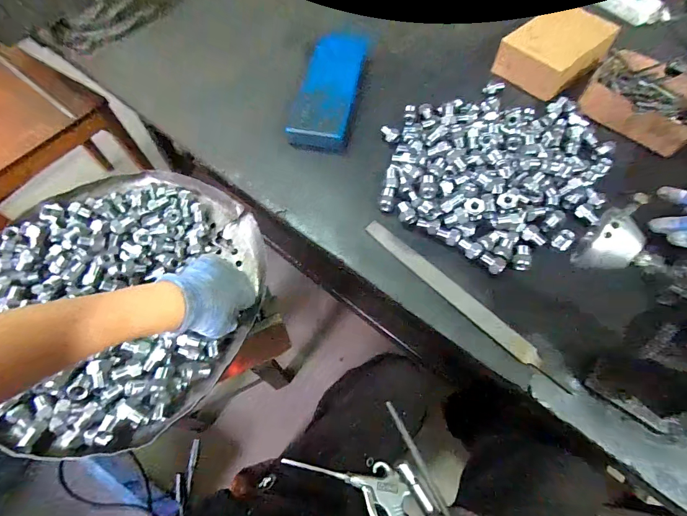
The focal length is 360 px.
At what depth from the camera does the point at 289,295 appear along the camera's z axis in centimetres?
101.5

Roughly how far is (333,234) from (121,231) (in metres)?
0.298

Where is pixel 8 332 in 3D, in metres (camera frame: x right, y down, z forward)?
(-0.223, 0.049, 0.239)

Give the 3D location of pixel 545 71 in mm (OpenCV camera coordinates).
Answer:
(328, -303, 582)

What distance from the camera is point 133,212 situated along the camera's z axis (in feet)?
1.687

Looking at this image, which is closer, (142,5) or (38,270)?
(38,270)

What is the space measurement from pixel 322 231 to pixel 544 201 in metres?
0.312

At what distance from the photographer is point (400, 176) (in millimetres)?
513

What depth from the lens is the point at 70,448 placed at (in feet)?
1.283

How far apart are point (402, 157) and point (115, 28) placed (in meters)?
0.647

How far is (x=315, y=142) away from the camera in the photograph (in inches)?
21.71

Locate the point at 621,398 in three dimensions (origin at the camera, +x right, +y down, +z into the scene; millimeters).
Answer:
(295, 149, 381)

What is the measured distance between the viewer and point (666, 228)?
0.458 metres

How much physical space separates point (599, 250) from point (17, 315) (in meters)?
0.429

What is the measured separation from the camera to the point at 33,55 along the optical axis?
0.674m

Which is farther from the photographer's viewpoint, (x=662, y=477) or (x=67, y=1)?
(x=67, y=1)

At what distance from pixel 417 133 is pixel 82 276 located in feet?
1.706

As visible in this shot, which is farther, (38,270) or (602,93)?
(602,93)

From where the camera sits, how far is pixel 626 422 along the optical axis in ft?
1.253

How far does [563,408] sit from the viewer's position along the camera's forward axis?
0.391 metres

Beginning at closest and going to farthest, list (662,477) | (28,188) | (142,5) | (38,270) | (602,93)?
(662,477) → (38,270) → (602,93) → (142,5) → (28,188)

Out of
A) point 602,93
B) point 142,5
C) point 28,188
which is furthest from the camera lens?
point 28,188

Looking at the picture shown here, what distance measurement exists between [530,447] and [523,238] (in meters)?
0.285
